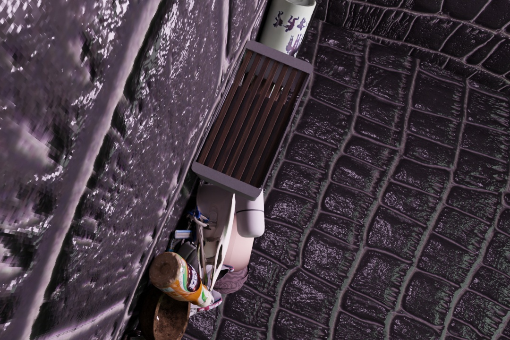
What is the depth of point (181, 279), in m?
0.70
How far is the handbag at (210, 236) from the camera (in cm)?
85.7
